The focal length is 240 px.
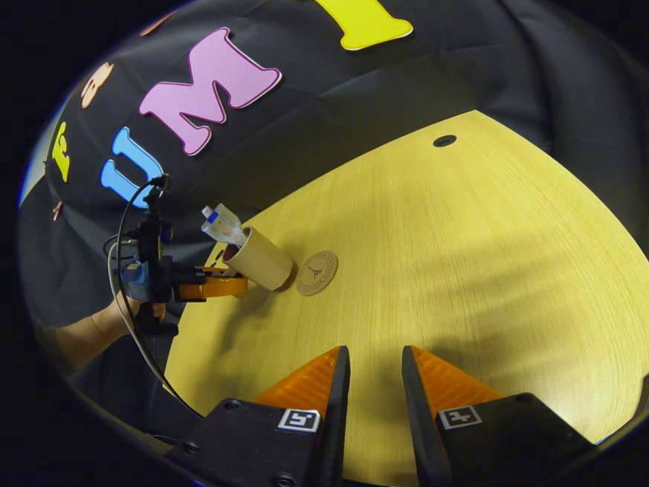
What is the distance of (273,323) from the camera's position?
388 millimetres

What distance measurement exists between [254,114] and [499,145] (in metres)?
0.563

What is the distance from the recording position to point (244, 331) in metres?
0.429

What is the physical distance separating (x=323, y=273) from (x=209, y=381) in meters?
0.389

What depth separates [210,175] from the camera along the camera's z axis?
670 mm

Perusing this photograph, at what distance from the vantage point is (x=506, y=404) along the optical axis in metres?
0.051

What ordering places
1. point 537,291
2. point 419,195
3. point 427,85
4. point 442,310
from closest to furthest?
point 537,291, point 442,310, point 419,195, point 427,85

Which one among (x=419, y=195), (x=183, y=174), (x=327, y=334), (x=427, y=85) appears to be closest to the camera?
(x=327, y=334)

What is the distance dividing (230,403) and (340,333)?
23.0 centimetres

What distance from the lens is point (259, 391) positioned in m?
0.299

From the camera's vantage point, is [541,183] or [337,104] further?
[337,104]

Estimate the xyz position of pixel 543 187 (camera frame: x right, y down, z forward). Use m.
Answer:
(0.295, -0.092, 0.216)

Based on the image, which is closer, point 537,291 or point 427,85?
point 537,291

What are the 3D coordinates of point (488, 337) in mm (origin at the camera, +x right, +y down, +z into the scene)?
(150, 103, 169)

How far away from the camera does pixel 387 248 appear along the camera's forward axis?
337 mm

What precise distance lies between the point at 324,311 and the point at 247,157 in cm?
53.5

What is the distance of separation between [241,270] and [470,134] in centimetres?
55.2

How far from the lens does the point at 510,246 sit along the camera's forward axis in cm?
21.1

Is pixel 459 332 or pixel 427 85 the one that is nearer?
pixel 459 332

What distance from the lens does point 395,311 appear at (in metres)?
0.260

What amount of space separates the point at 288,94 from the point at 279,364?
2.046 ft

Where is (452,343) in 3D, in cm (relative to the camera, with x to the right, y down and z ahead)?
(12.0, 11.3, 19.0)

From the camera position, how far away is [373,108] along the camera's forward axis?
495 millimetres
